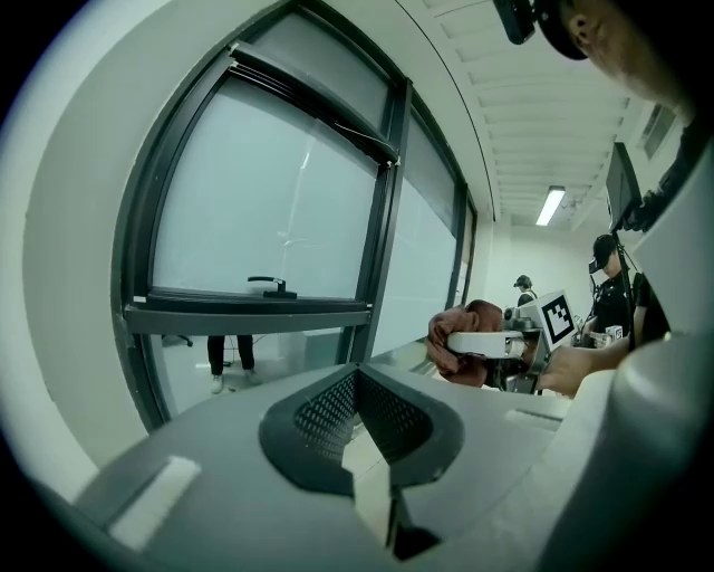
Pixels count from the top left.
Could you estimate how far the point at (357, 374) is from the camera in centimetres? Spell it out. ten centimetres
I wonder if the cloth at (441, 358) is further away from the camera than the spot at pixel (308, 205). nope
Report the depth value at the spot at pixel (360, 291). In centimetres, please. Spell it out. eighty-four centimetres
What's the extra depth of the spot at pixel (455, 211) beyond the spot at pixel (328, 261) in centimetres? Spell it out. one hundred eighteen centimetres
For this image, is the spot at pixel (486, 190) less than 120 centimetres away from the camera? nope
